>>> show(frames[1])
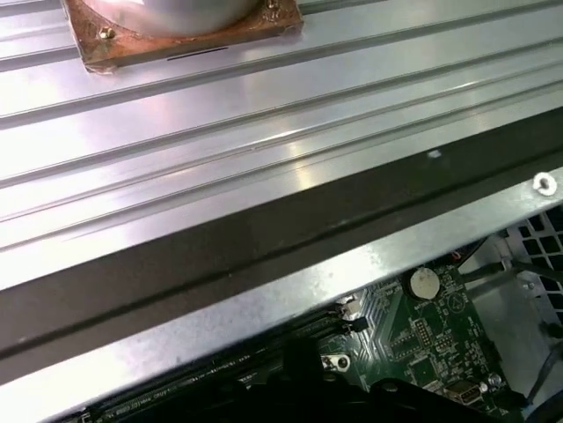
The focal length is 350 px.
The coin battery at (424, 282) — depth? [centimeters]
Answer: approx. 22 cm
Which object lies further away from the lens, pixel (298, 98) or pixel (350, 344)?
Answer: pixel (298, 98)
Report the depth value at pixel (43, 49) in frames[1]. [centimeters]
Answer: approx. 23 cm
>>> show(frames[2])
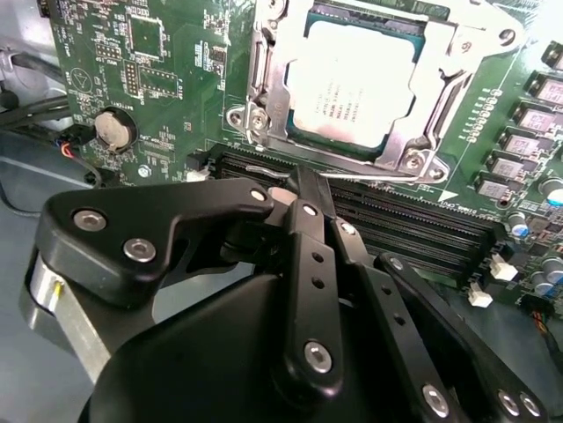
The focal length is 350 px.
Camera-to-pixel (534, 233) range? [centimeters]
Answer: approx. 16 cm
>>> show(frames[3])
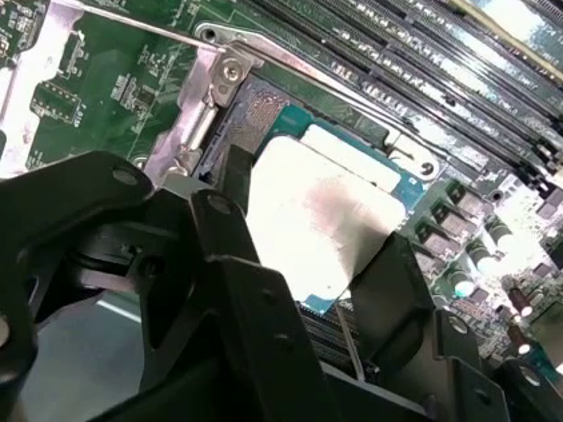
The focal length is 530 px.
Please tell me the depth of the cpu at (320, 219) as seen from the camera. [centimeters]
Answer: approx. 15 cm
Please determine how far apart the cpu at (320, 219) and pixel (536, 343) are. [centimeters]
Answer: approx. 16 cm
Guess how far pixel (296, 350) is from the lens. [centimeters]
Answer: approx. 8 cm
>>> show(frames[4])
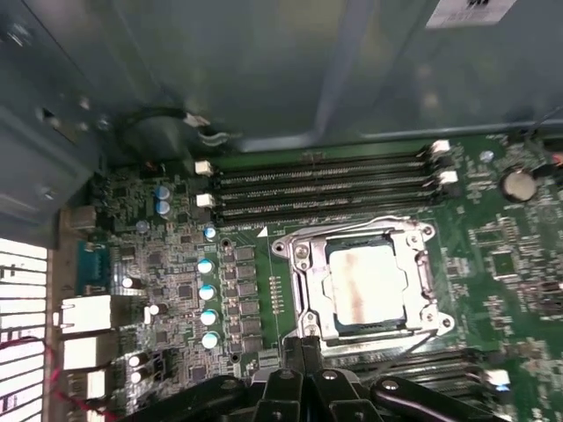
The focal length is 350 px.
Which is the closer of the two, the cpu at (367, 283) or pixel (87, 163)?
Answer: pixel (87, 163)
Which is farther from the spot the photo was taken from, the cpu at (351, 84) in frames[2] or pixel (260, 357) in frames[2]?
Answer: the cpu at (351, 84) in frames[2]
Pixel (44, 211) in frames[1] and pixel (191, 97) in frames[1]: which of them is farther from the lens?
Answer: pixel (191, 97) in frames[1]
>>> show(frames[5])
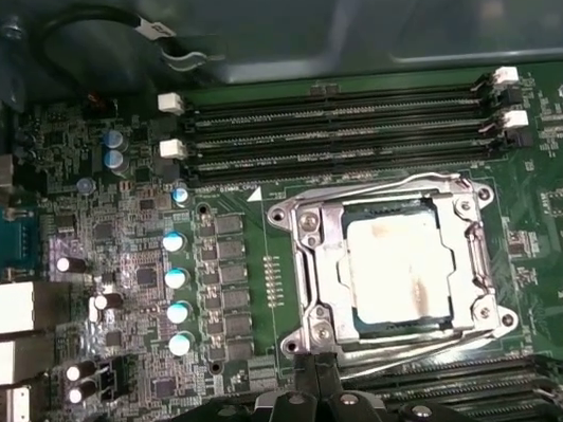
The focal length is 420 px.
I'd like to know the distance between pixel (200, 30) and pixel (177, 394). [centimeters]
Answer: approx. 15 cm
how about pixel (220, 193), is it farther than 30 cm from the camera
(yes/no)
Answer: no
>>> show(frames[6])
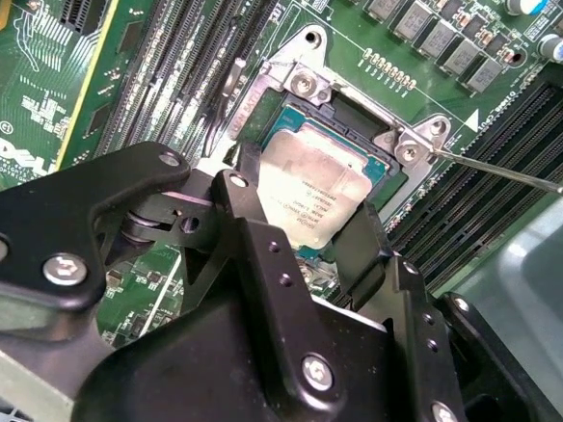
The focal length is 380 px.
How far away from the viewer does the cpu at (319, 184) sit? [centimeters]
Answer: approx. 14 cm
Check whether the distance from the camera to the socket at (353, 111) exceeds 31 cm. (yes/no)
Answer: no
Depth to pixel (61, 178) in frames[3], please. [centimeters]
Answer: approx. 9 cm
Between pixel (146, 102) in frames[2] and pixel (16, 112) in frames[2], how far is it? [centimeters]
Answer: approx. 10 cm
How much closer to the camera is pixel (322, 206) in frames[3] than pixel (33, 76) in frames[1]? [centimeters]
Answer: 8 cm
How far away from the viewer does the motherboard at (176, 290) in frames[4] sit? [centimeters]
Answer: approx. 21 cm
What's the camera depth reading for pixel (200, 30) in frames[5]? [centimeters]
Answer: approx. 16 cm
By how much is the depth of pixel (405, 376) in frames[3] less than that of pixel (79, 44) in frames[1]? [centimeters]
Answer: 11 cm
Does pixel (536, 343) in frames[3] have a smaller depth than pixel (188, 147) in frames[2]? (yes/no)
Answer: no
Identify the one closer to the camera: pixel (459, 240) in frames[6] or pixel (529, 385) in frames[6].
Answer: pixel (529, 385) in frames[6]
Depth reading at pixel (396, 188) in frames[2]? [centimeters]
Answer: approx. 16 cm
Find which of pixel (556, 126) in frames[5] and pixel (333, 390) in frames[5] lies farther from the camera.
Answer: pixel (556, 126) in frames[5]
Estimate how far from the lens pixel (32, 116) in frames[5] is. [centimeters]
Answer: approx. 19 cm
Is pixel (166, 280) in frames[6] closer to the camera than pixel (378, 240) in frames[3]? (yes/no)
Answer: no
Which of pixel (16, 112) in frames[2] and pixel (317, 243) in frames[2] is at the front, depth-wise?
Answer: pixel (317, 243) in frames[2]
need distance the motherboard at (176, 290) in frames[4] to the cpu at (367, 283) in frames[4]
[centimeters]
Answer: approx. 11 cm
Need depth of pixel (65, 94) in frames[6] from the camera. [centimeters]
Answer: approx. 14 cm
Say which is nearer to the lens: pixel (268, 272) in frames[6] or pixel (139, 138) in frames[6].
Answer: pixel (268, 272) in frames[6]
